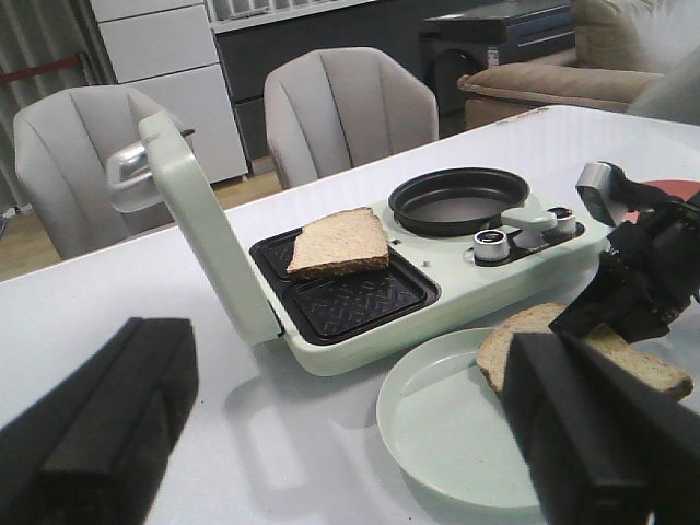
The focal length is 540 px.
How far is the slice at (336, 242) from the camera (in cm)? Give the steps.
Real span: about 10.1 cm
Opposite edges: (294, 250), (384, 235)
Span in the image = sqrt((384 - 294)^2 + (250 - 235)^2) = 91 px
Distance = focal length * real span / span in the image = 540 * 10.1 / 91 = 59.9 cm
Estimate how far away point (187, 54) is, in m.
3.07
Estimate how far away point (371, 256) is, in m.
0.55
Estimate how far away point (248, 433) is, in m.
0.46
